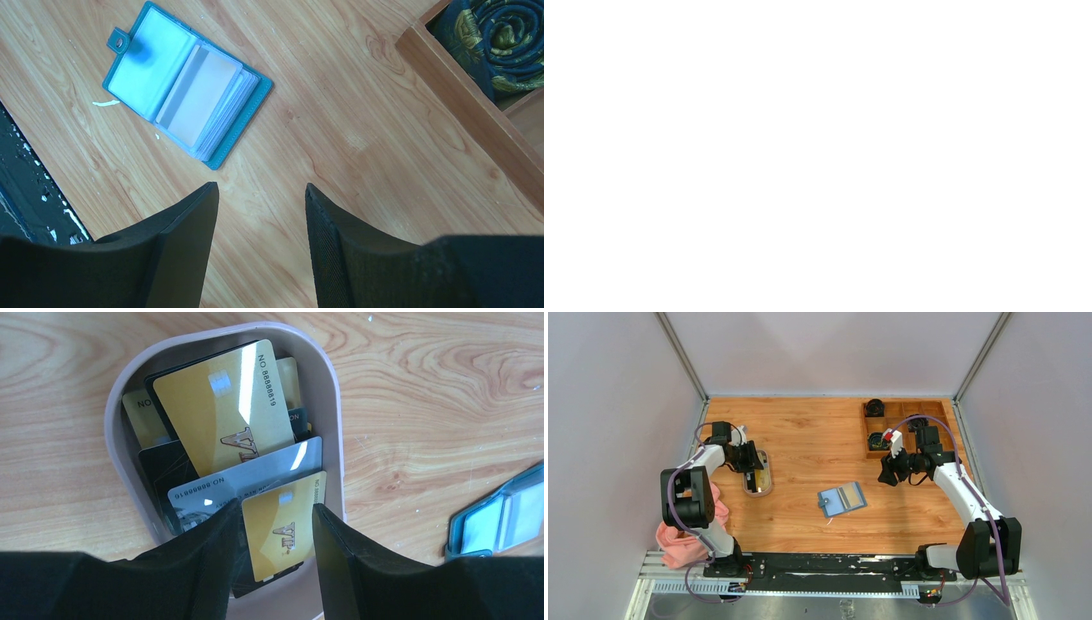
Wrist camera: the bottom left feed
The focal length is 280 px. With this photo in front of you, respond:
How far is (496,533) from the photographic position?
335 millimetres

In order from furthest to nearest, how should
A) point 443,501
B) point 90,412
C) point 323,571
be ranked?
point 443,501 > point 90,412 > point 323,571

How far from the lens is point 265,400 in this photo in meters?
0.134

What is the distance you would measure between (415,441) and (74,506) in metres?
0.242

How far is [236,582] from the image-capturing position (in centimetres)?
18.2

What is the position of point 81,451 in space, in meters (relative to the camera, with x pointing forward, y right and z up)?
(0.136, -0.097, 0.008)

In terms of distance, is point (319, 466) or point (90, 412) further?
point (319, 466)

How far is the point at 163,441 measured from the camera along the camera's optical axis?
5.10 inches

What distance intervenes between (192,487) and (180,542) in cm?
5.3

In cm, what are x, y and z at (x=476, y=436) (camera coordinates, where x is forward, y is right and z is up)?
(26.1, 19.0, 3.1)

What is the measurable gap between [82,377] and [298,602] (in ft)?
0.628

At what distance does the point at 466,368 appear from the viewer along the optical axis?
22.1 cm

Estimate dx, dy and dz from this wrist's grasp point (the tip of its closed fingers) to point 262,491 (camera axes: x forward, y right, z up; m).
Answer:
(0.005, -0.008, 0.006)

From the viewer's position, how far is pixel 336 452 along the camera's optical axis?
5.78 inches

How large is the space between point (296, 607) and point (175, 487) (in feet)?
0.428

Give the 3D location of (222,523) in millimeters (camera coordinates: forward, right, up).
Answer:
(105, -21, -21)

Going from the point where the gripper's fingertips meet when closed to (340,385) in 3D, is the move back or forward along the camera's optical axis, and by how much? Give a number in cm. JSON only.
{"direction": "forward", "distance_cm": 3.1}

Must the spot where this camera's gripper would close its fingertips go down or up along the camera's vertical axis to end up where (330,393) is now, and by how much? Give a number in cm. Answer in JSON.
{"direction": "up", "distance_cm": 5.5}

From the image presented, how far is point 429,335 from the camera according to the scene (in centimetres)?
19.4

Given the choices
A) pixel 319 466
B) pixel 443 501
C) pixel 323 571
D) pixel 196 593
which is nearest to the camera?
pixel 196 593

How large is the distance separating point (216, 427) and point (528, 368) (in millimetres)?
298

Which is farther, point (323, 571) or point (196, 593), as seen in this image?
point (323, 571)

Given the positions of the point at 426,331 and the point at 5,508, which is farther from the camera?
the point at 426,331

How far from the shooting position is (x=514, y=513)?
0.321 meters

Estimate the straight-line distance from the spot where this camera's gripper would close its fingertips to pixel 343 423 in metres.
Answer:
0.081

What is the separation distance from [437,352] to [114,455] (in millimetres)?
221

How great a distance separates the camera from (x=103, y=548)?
0.159m
